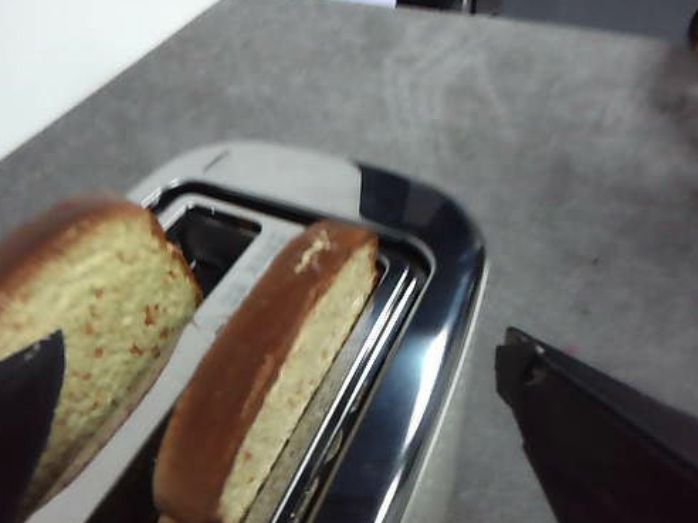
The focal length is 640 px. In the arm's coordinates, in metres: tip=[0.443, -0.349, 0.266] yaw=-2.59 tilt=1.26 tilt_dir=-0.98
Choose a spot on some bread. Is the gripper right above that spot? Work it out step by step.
Bread: pixel (253, 384)
Where the gripper would land: (314, 504)
Gap right in the image ≈ -0.010 m
Gap up in the image ≈ 0.009 m
Image right, in the arm's axes = (cos(yaw), sin(yaw)) = (cos(-2.59), sin(-2.59)) = (-0.852, -0.524)
Image up, in the arm's axes = (-sin(yaw), cos(yaw)) = (0.524, -0.852)
Move = gap right * image right + gap up * image up = -0.010 * (-0.852, -0.524) + 0.009 * (0.524, -0.852) = (0.013, -0.002) m
New position = tip + move = (0.443, -0.349) + (0.013, -0.002) = (0.456, -0.351) m
Distance to move = sqrt(0.013^2 + (-0.002)^2) = 0.013 m
Lined up (within 0.02 m)? 0.013 < 0.02, so yes
